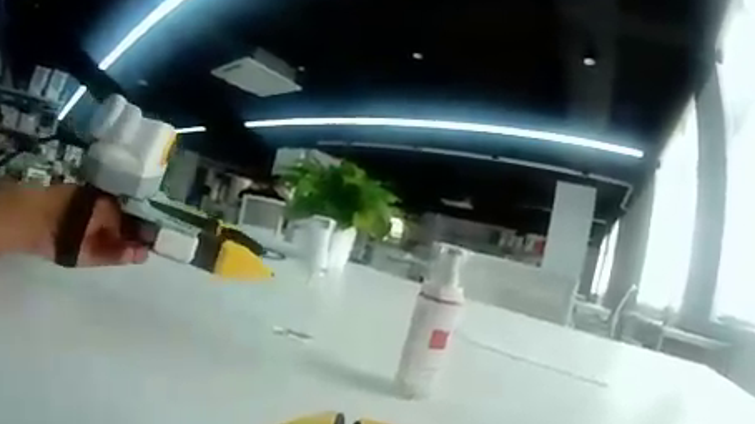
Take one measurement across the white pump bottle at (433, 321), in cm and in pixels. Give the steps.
Real span ≈ 3.6 cm
Opposite edges: (412, 315), (455, 329)
Span in the image = √((455 - 412)² + (329 - 315)²) = 45 px
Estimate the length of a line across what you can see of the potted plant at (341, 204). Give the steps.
Real span ≈ 25.4 cm
Opposite edges: (309, 160), (361, 231)
Span in the image = √((361 - 309)² + (231 - 160)²) = 88 px
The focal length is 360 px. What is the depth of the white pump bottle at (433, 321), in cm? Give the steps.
Depth = focal length × real span / span in the image = 360 × 3.6 / 45 = 28.8 cm
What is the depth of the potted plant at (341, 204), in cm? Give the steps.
Depth = focal length × real span / span in the image = 360 × 25.4 / 88 = 103.9 cm
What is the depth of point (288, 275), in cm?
74.8
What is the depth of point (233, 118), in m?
5.124
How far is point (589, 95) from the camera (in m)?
2.509
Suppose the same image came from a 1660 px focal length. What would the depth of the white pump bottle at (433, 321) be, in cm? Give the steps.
Depth = focal length × real span / span in the image = 1660 × 3.6 / 45 = 132.8 cm
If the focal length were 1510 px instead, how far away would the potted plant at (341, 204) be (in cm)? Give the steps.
Depth = focal length × real span / span in the image = 1510 × 25.4 / 88 = 435.8 cm
